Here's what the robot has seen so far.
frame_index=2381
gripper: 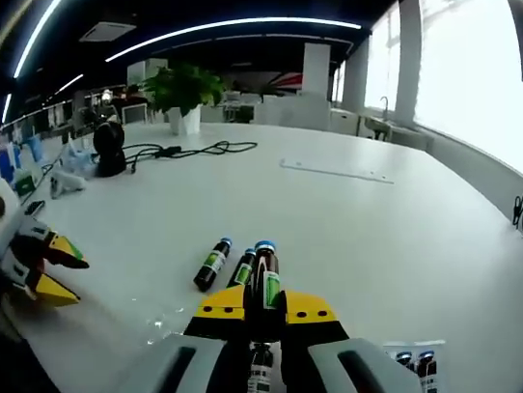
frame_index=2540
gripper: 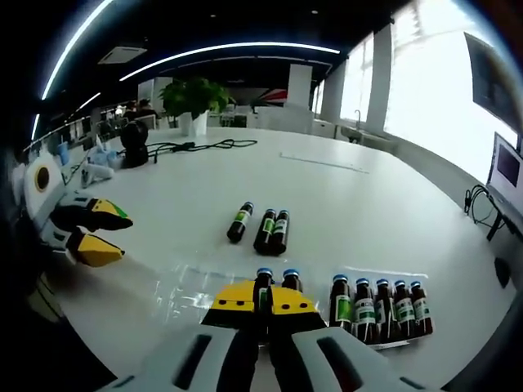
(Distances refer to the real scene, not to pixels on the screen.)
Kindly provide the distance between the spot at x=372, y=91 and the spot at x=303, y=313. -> The distance is about 2.937 m.
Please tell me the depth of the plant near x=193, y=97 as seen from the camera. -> I'd estimate 0.631 m.
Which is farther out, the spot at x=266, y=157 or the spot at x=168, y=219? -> My answer is the spot at x=266, y=157.
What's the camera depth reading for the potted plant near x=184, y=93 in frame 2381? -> Maybe 0.680 m.
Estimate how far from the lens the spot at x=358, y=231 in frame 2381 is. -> It's roughly 0.275 m from the lens.
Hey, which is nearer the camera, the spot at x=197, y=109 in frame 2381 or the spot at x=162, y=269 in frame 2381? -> That's the spot at x=162, y=269 in frame 2381.
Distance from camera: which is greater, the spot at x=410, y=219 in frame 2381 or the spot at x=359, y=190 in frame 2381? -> The spot at x=359, y=190 in frame 2381, it's more distant.
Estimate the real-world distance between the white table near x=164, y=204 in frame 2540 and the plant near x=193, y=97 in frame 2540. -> That's roughly 0.633 m.
